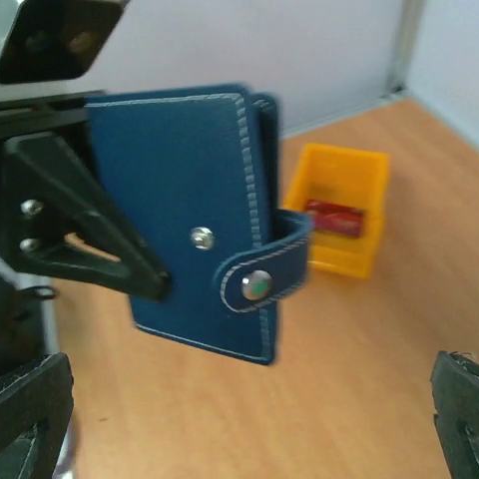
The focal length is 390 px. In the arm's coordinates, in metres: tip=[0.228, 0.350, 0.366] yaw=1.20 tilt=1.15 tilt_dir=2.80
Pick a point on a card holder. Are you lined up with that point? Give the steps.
Card holder: at (188, 157)
Going straight down, the gripper lands: below the picture
Offset right in the picture ≈ -0.020 m
Offset up in the picture ≈ 0.067 m
Picture right, in the arm's axes = (cos(yaw), sin(yaw)) = (cos(1.20), sin(1.20)) = (0.362, 0.932)
Picture up, in the arm's axes = (-sin(yaw), cos(yaw)) = (-0.932, 0.362)
Move = offset right × picture right + offset up × picture up = -0.020 × (0.362, 0.932) + 0.067 × (-0.932, 0.362) = (-0.070, 0.006) m
Target = tip + move = (0.228, 0.350) + (-0.070, 0.006) = (0.158, 0.356) m
Length of the move = √((-0.070)² + 0.006²) = 0.070 m
Lined up (within 0.02 m)? 0.070 ≥ 0.02, so no
